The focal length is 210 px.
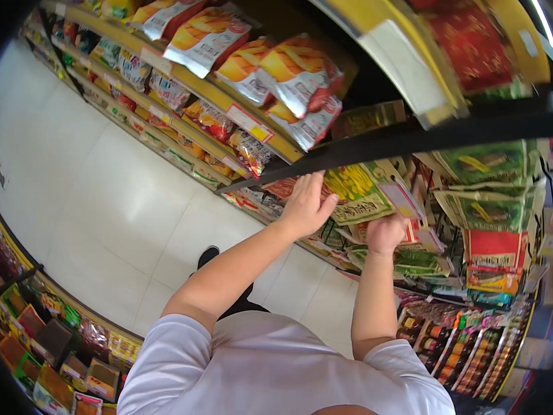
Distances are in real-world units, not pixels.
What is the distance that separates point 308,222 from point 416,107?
27.5 cm

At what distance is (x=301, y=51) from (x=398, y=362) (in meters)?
0.509

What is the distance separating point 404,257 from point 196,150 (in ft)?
2.746

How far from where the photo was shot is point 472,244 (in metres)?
0.317

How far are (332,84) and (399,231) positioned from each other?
0.278 meters

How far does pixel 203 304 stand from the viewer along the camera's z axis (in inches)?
11.47

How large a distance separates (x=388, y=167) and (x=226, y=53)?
12.47 inches

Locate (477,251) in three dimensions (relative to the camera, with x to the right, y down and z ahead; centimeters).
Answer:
(45.0, 10.2, 30.8)

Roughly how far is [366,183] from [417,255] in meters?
0.415

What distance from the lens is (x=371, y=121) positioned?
37.7 centimetres

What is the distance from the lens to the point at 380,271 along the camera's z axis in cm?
37.7

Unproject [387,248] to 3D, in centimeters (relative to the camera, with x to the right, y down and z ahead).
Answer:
(21.4, 8.0, 36.6)

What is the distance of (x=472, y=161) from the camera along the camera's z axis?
175mm

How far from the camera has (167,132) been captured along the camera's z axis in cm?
72.2

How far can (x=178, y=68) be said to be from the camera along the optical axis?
11.14 inches

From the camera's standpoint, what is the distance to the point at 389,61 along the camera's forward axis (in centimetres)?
12.9

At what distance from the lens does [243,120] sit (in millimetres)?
353

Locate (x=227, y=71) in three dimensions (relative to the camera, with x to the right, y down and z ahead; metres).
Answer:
(-0.077, -0.204, 0.267)
